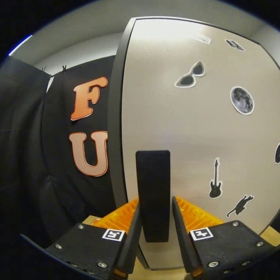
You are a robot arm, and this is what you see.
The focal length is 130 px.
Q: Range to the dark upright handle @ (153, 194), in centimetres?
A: The camera is 10.6 cm from the dark upright handle @ (153, 194).
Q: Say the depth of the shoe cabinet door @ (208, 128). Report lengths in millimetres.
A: Depth: 129 mm.
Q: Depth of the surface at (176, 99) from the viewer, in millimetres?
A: 134 mm or so.
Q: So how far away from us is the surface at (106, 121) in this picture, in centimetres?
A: That's 66.4 cm.
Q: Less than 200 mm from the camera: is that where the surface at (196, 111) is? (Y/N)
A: Y
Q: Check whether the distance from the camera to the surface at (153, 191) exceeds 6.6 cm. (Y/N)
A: Y
